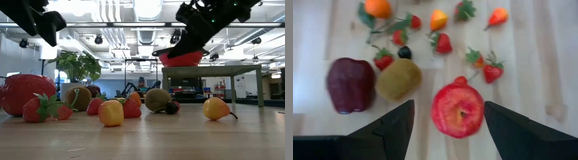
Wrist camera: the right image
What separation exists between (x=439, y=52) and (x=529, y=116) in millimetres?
193

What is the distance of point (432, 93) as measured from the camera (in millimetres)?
252

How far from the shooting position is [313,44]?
0.265 metres

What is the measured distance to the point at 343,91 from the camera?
7.68 inches

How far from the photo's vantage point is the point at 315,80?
255 mm

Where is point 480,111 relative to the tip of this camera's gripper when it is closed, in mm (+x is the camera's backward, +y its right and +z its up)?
(-74, 46, -19)

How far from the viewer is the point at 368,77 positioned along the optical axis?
0.216m

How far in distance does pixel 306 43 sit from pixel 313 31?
0.084 feet

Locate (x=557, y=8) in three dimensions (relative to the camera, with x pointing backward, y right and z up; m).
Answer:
(-0.278, 0.235, 0.141)

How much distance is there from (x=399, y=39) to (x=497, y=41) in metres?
0.180

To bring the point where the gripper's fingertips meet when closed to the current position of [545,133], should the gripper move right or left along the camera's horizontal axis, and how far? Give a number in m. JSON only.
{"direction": "right", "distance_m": 0.036}

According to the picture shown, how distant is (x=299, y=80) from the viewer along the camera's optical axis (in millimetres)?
255

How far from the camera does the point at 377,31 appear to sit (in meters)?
0.266

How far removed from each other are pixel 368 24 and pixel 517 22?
0.281 m

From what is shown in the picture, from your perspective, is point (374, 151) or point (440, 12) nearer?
point (374, 151)

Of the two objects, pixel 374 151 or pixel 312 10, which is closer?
pixel 374 151

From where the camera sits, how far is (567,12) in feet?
0.907

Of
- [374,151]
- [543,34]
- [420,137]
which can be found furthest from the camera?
[543,34]

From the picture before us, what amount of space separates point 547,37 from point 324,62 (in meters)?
0.416

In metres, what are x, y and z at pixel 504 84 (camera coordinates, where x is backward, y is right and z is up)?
(-0.254, 0.120, -0.005)

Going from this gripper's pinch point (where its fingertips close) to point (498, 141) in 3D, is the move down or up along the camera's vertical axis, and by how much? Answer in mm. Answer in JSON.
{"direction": "down", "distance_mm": 18}

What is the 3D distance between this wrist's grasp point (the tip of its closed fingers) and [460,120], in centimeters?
8.1

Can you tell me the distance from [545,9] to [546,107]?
190 millimetres

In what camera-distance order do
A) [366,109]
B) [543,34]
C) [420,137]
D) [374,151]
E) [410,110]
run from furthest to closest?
[543,34], [420,137], [366,109], [410,110], [374,151]

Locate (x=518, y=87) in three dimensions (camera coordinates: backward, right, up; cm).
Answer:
(-25.4, 14.5, -1.1)

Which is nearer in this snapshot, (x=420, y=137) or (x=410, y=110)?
(x=410, y=110)

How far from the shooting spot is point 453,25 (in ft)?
0.892
